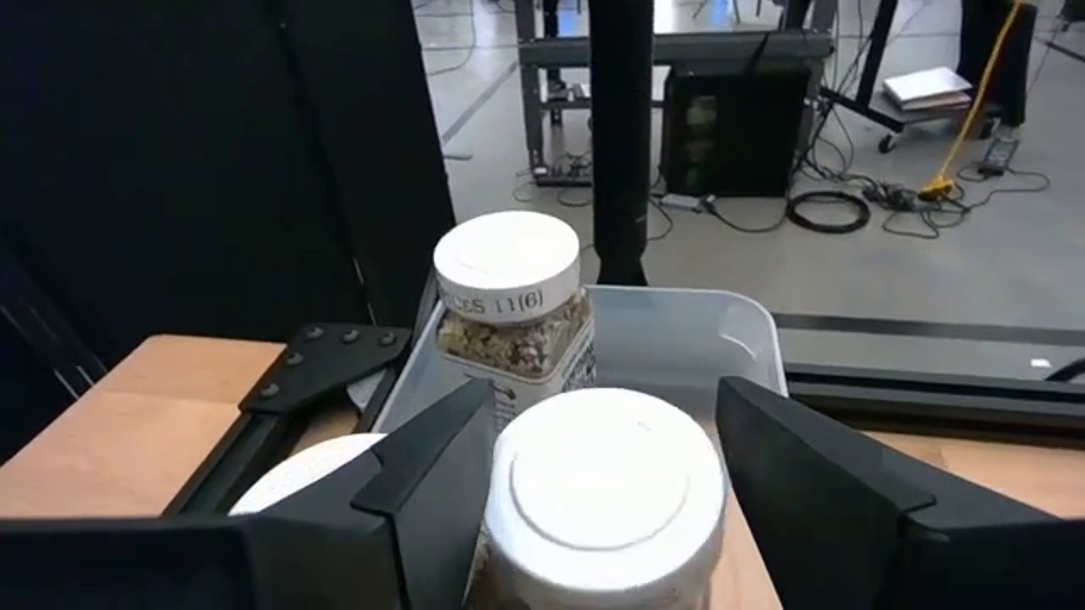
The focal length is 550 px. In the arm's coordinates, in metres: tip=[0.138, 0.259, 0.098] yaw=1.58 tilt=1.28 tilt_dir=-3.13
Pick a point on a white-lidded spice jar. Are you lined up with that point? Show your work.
White-lidded spice jar: at (517, 322)
Spot straight below the gripper: (597, 406)
Error right in the picture ≈ -0.019 m
Error up in the picture ≈ 0.047 m
Picture right, in the arm's axes = (cos(yaw), sin(yaw)) = (cos(1.58), sin(1.58)) = (-0.009, 1.000)
Picture up, in the arm's axes = (-sin(yaw), cos(yaw)) = (-1.000, -0.009)
Move = error right * picture right + error up * picture up = -0.019 * (-0.009, 1.000) + 0.047 * (-1.000, -0.009) = (-0.047, -0.019) m
Goal = tip + move = (0.138, 0.259) + (-0.047, -0.019) = (0.091, 0.240) m
Distance to move = sqrt((-0.047)^2 + (-0.019)^2) = 0.051 m
Lined up (within 0.02 m)? 0.051 >= 0.02, so no
